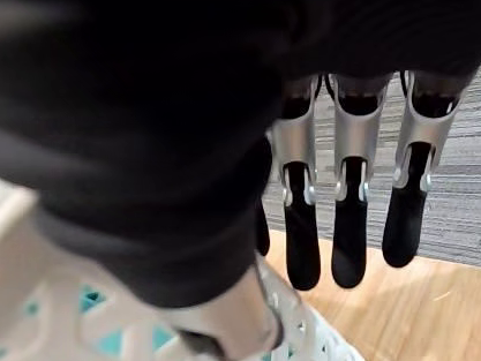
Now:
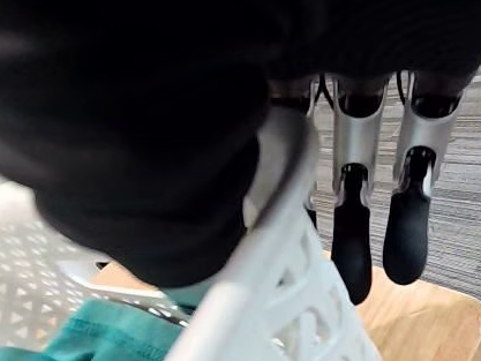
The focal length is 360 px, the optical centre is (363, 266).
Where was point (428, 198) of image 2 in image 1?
moved
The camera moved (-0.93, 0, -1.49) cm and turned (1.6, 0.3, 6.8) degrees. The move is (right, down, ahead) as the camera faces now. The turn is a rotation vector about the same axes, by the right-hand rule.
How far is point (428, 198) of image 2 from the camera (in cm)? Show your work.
Same point in image 1: it moved, so can't triangulate
Depth by eye ≈ 7.2 cm
